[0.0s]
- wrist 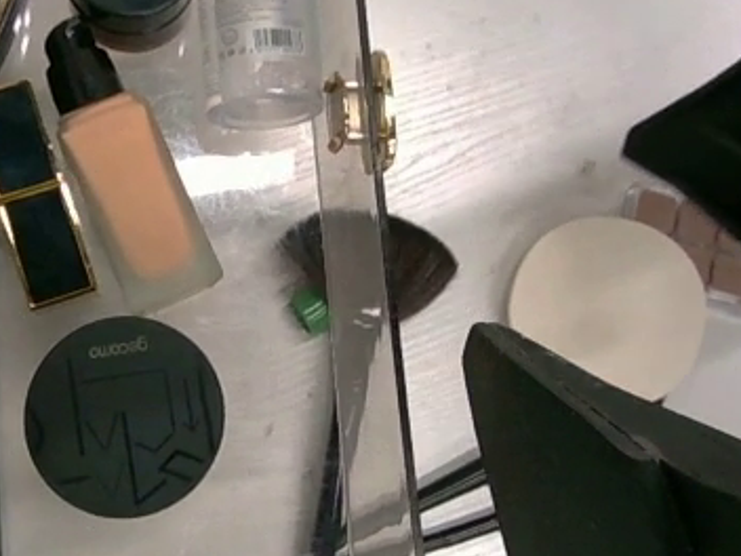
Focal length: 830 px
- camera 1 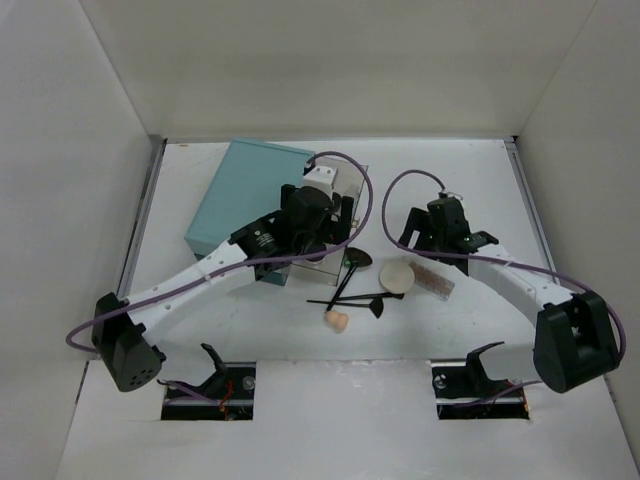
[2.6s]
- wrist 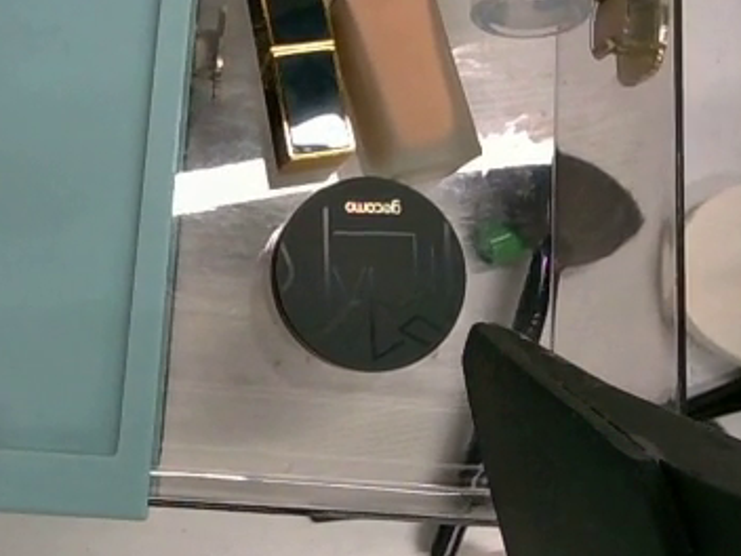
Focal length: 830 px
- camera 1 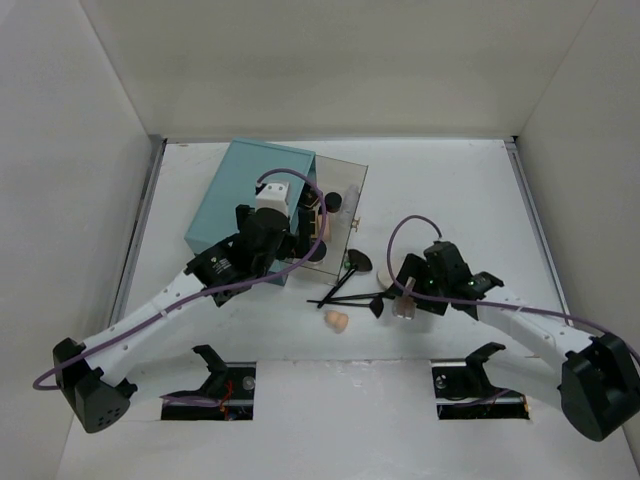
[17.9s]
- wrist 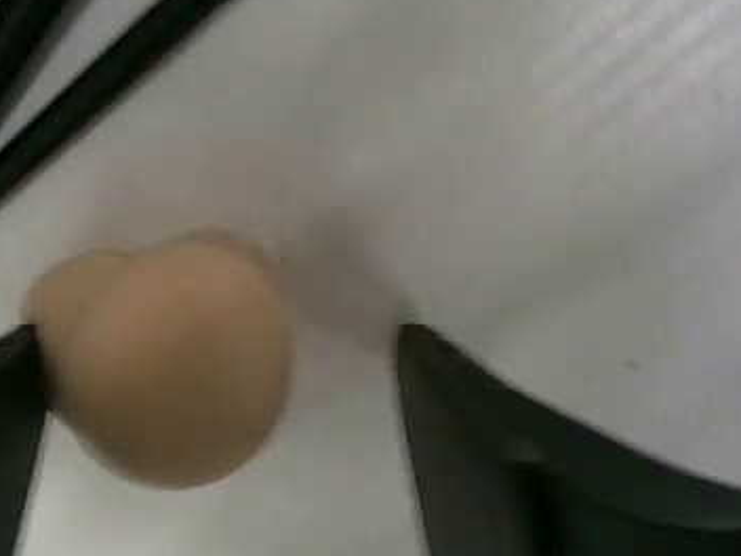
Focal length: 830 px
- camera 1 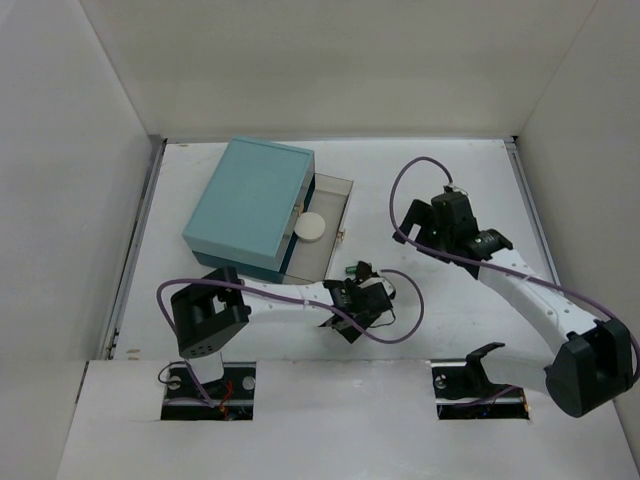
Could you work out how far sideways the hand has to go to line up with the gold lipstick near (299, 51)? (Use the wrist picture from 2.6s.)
Right 1.7 centimetres.
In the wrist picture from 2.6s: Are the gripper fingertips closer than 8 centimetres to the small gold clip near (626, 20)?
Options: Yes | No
No
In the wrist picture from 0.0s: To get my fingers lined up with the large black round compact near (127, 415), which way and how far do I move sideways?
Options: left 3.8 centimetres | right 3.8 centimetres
left 3.8 centimetres
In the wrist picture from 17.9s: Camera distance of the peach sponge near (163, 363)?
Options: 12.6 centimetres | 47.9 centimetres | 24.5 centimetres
12.6 centimetres
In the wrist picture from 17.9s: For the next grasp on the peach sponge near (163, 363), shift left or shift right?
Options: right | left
left
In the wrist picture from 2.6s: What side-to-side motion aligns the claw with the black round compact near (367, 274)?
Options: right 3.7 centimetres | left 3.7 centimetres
right 3.7 centimetres
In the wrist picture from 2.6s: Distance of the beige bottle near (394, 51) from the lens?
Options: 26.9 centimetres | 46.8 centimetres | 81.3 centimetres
26.9 centimetres
